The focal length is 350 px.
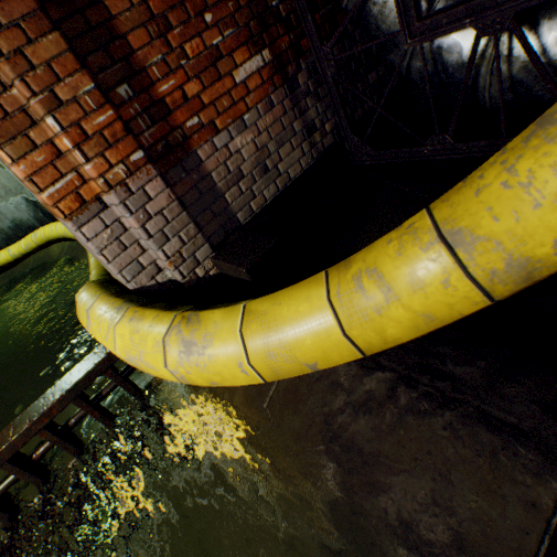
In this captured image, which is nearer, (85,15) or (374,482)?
(374,482)

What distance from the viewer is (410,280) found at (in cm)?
118

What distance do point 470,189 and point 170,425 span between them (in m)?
2.54

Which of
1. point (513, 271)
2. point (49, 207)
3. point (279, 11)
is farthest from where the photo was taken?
point (279, 11)

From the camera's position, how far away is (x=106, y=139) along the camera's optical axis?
6.96ft

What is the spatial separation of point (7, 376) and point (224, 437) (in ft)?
15.6

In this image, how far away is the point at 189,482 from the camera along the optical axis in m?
2.20

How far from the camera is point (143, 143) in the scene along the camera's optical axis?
2344mm

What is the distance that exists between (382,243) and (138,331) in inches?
54.4

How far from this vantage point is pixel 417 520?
141cm

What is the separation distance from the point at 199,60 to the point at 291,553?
2971 mm

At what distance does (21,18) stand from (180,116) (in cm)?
90

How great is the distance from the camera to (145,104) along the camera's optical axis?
7.57ft

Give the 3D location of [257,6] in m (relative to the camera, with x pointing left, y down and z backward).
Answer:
(0.15, -1.93, -2.64)

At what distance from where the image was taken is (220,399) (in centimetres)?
255

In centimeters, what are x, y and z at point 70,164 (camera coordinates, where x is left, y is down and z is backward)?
(126, -68, -216)

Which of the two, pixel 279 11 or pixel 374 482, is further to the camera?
pixel 279 11

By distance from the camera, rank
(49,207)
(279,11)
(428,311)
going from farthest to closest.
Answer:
(279,11)
(49,207)
(428,311)

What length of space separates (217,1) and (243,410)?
108 inches

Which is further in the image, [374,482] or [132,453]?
[132,453]

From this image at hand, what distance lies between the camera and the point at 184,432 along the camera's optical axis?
99.5 inches

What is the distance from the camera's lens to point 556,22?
1.50m

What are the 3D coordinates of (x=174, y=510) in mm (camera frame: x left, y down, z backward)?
(689, 1542, -2246)
